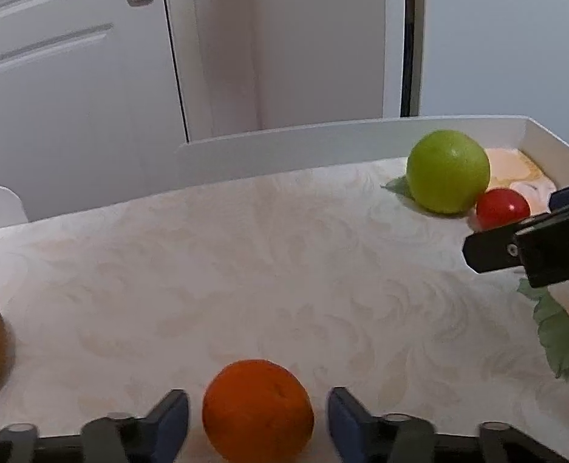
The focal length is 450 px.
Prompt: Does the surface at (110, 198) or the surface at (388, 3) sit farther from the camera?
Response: surface at (110, 198)

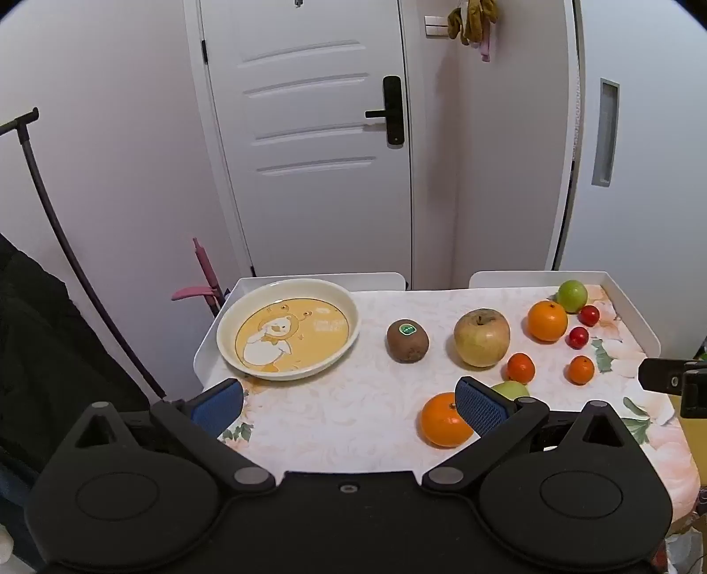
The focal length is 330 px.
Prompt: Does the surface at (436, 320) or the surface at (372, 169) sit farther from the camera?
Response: surface at (372, 169)

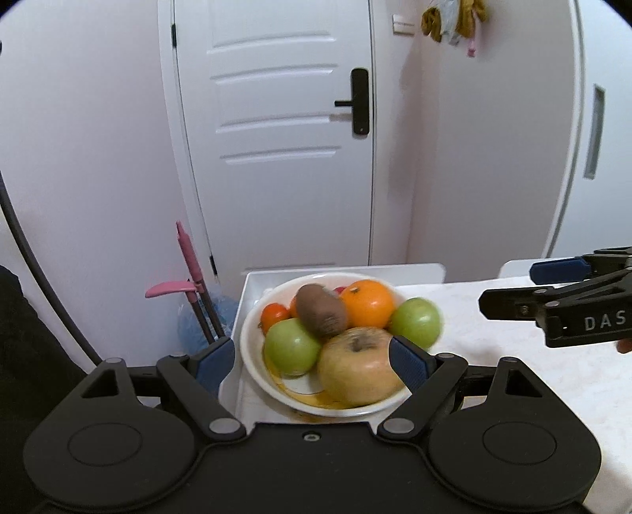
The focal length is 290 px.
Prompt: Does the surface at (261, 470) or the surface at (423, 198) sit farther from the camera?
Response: surface at (423, 198)

